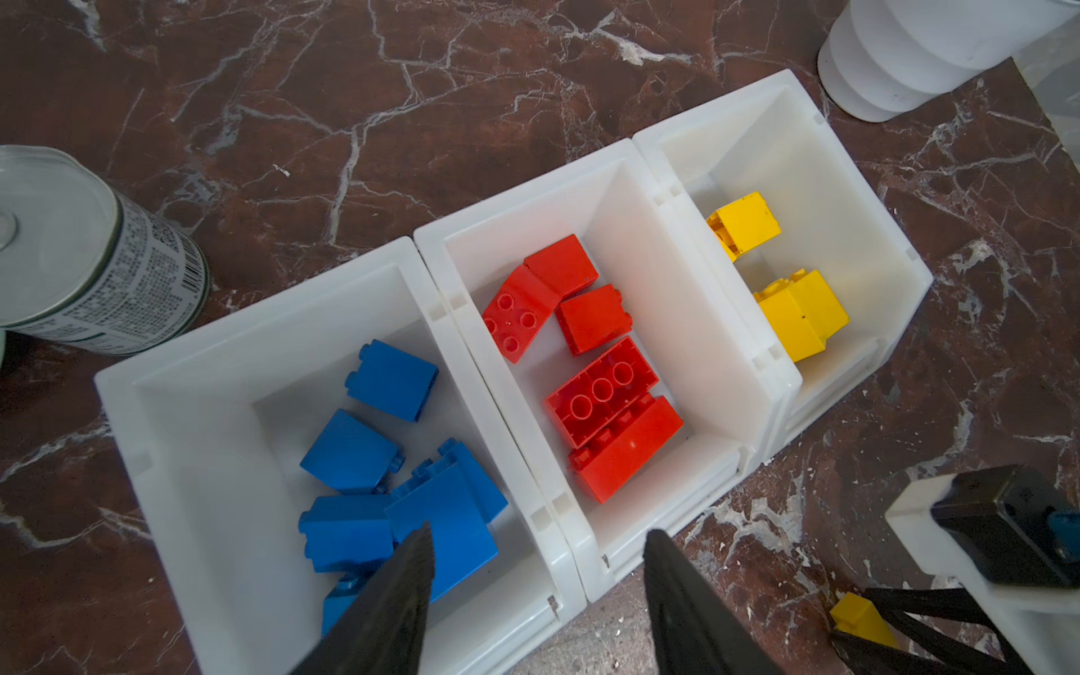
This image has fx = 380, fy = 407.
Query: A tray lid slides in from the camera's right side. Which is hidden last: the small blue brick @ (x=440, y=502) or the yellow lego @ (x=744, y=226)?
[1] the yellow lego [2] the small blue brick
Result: [2] the small blue brick
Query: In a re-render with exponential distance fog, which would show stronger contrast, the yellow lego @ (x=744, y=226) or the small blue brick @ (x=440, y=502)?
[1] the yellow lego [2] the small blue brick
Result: [2] the small blue brick
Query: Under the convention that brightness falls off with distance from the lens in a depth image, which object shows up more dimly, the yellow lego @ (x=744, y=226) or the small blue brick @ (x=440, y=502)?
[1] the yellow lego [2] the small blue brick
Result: [1] the yellow lego
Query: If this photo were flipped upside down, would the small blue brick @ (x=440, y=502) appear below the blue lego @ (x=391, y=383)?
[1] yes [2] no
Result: [2] no
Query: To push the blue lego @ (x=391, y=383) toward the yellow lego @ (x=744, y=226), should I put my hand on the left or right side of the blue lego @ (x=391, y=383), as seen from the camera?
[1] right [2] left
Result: [2] left
